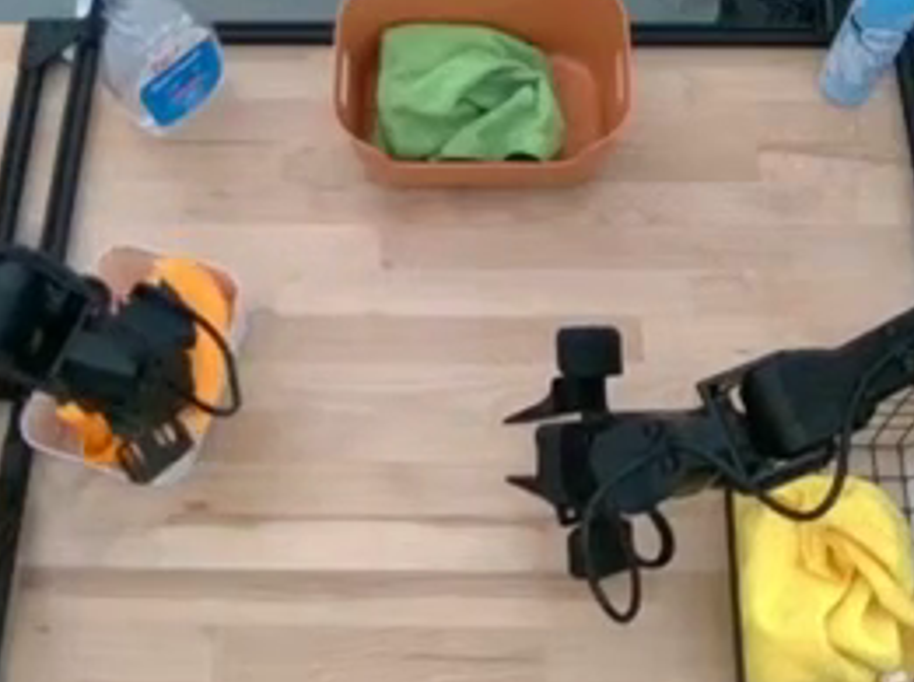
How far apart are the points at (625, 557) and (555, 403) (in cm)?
12.7
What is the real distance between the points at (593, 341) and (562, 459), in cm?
10.8
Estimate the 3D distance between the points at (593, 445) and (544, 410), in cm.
8.6
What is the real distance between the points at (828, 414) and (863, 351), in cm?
4.7
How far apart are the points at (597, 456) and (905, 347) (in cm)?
22.5
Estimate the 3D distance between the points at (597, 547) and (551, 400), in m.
0.112
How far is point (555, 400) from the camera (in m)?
0.857
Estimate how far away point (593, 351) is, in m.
0.851
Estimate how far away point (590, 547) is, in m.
0.824
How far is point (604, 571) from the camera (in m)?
0.823
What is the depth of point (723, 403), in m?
0.753
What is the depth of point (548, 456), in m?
0.792
